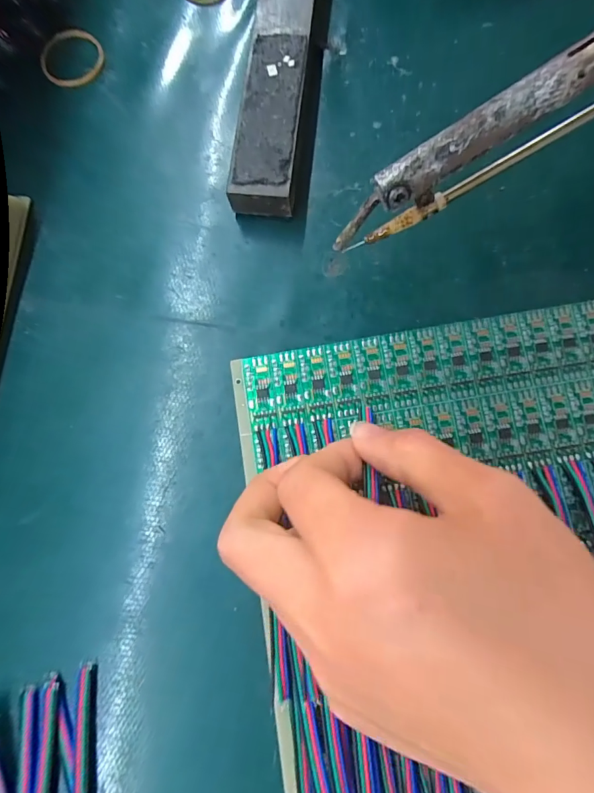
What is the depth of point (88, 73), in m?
0.213
